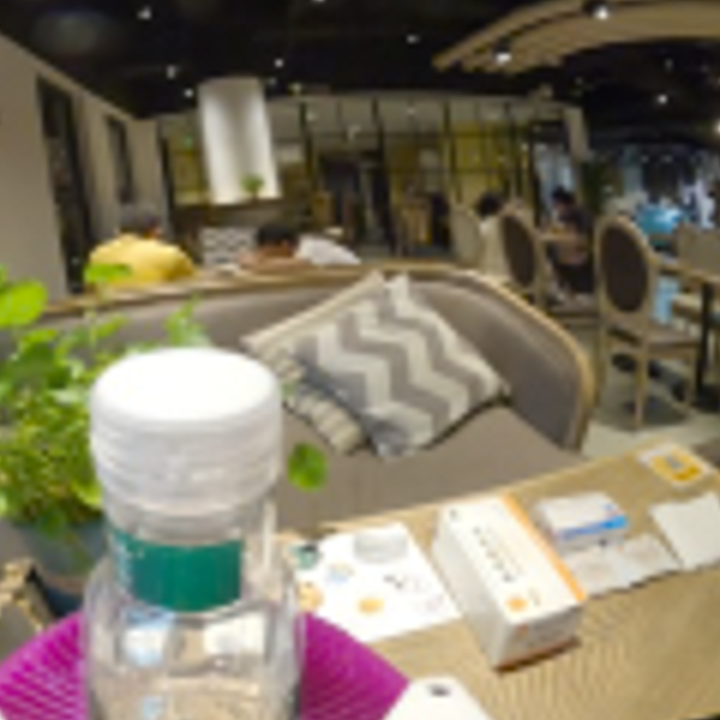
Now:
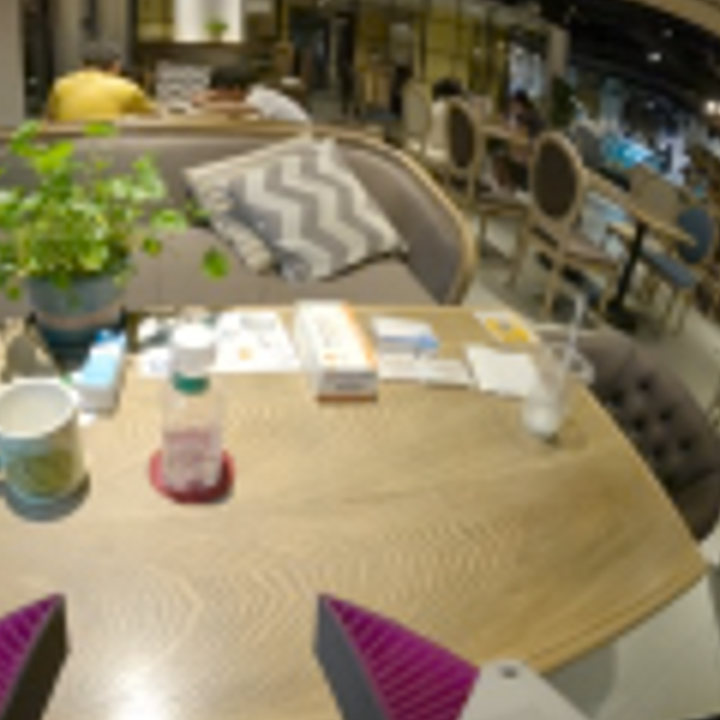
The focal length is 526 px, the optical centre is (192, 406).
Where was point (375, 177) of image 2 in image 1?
[459, 311]
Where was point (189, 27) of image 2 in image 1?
[224, 186]
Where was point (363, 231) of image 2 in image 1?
[461, 378]
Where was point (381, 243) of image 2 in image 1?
[482, 389]
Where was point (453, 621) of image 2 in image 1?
out of view
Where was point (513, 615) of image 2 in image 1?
out of view
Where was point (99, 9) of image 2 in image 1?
[132, 177]
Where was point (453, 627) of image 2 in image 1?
out of view
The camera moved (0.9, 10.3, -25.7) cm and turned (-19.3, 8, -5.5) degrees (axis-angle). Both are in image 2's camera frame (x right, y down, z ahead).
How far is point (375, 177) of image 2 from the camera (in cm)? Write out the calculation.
Match in image 1: (459, 311)
Lens distortion: too large to triangulate
Depth ≈ 144.6 cm
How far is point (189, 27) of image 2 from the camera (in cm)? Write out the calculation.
Match in image 1: (224, 186)
Lens distortion: too large to triangulate
Depth ≈ 420.9 cm
